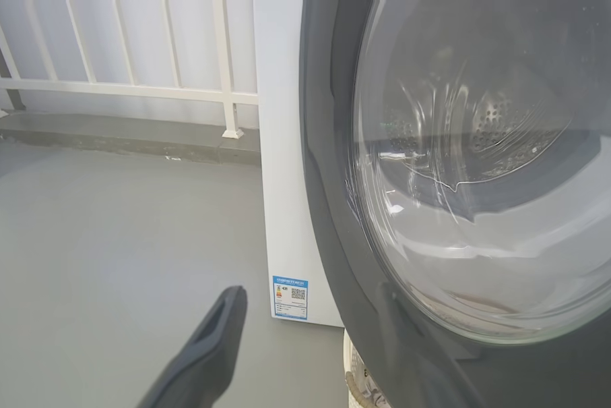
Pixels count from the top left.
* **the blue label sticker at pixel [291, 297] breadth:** 6 centimeters
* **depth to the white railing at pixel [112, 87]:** 125 centimeters
